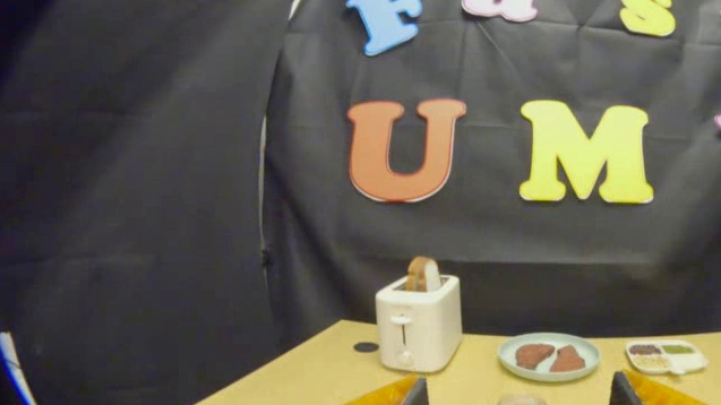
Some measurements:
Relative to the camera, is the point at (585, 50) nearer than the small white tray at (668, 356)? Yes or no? no
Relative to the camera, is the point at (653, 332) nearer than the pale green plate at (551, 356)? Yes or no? no
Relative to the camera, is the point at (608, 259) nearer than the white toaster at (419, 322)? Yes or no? no
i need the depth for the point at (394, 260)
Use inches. Depth: 35.6 inches.
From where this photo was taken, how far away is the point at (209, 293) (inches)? 35.4 inches, roughly.
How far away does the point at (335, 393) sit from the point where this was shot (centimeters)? It's roughly 51.5 centimeters from the lens.
